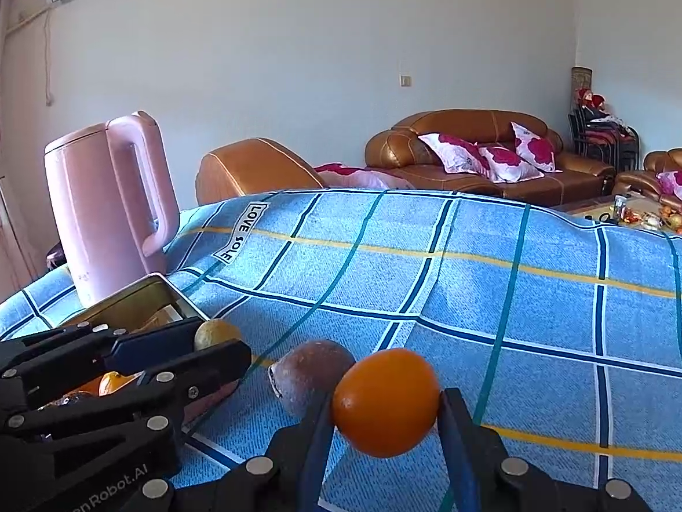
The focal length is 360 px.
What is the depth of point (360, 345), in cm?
25.6
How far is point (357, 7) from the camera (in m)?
1.877
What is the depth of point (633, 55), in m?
2.436
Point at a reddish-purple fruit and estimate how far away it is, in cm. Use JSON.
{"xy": [309, 373], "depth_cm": 17.7}
